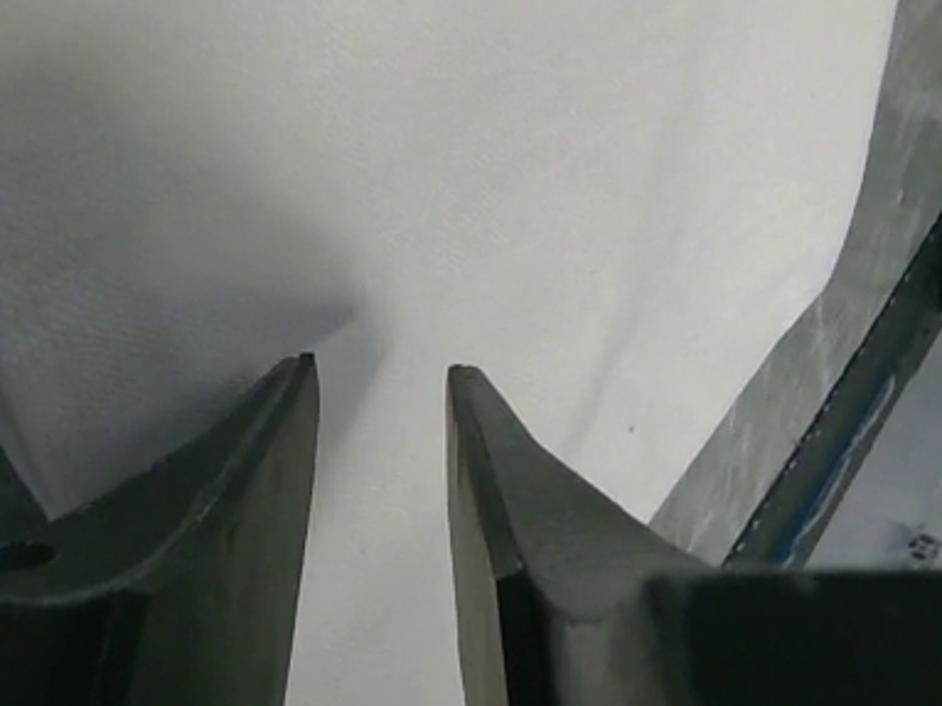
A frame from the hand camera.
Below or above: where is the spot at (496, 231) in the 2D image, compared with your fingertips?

The spot at (496, 231) appears above the fingertips in the 2D image.

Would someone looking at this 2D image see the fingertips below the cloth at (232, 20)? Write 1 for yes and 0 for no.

1.

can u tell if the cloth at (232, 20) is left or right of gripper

Relative to my fingers, the cloth at (232, 20) is on my left.

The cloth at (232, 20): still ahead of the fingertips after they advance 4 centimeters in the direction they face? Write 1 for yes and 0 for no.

0

